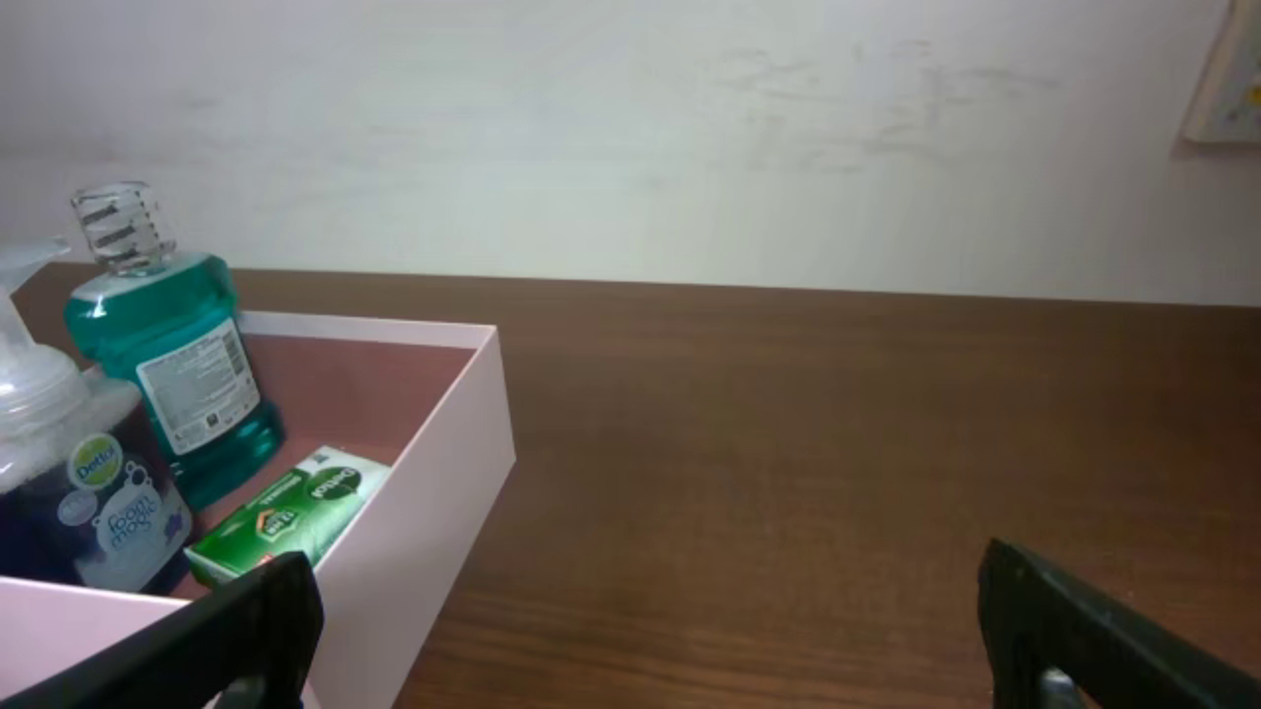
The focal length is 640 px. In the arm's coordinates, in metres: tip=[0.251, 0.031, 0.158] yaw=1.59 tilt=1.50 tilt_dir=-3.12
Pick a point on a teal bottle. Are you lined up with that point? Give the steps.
Teal bottle: at (150, 314)
Where the gripper would land if it went straight down: below the image
Error right in the image ≈ -0.236 m
Error up in the image ≈ 0.216 m
Image right, in the arm's axes = (cos(yaw), sin(yaw)) = (cos(1.59), sin(1.59)) = (-0.019, 1.000)
Image up, in the arm's axes = (-sin(yaw), cos(yaw)) = (-1.000, -0.019)
Move = error right × image right + error up × image up = -0.236 × (-0.019, 1.000) + 0.216 × (-1.000, -0.019) = (-0.212, -0.240) m
Goal = tip + move = (0.251, 0.031) + (-0.212, -0.240) = (0.039, -0.209) m
Distance to move = √((-0.212)² + (-0.240)²) = 0.320 m
Lined up (within 0.02 m)? 0.320 ≥ 0.02, so no
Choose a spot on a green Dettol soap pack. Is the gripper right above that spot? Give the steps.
Green Dettol soap pack: at (300, 513)
Where the gripper would land if it went straight down: below the image
Error right in the image ≈ -0.164 m
Error up in the image ≈ 0.169 m
Image right, in the arm's axes = (cos(yaw), sin(yaw)) = (cos(1.59), sin(1.59)) = (-0.019, 1.000)
Image up, in the arm's axes = (-sin(yaw), cos(yaw)) = (-1.000, -0.019)
Move = error right × image right + error up × image up = -0.164 × (-0.019, 1.000) + 0.169 × (-1.000, -0.019) = (-0.166, -0.167) m
Goal = tip + move = (0.251, 0.031) + (-0.166, -0.167) = (0.085, -0.136) m
Distance to move = √((-0.166)² + (-0.167)²) = 0.235 m
Lined up (within 0.02 m)? 0.235 ≥ 0.02, so no
